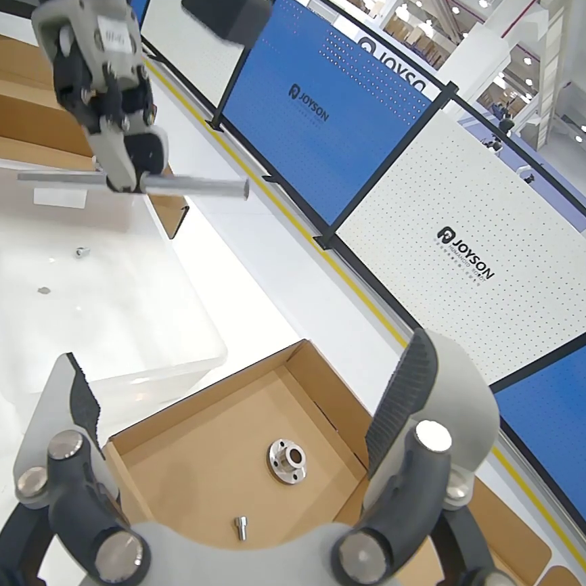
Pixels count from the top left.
Side to side, the width of the round flange located at <287, 459> is about 1.8 inches.
The estimated depth of the round flange located at <287, 459> from the camera is 14.7 inches.
Looking at the long polished metal rod located at <183, 183> and the small bolt located at <242, 526>, what sits nearer the lens is the long polished metal rod.
